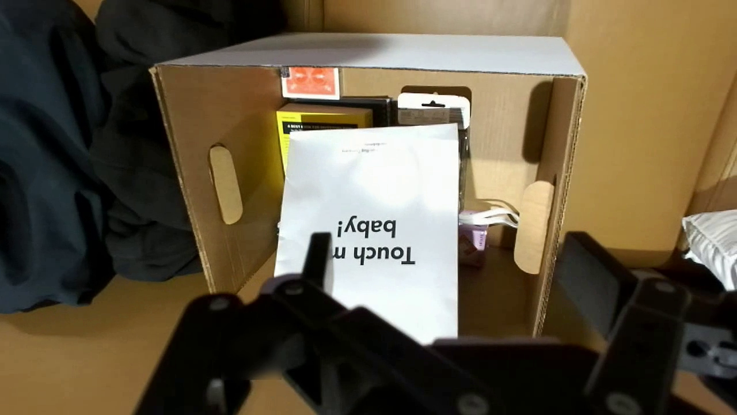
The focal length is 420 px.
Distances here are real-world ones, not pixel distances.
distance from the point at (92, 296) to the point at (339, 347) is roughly 61.2 cm
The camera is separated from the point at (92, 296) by 56.9 cm.
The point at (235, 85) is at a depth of 52.8 cm.
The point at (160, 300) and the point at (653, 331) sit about 62.0 cm from each other.
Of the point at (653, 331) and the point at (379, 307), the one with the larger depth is the point at (379, 307).
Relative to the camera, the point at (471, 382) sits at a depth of 7.4 cm.
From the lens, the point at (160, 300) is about 59.0 cm away.
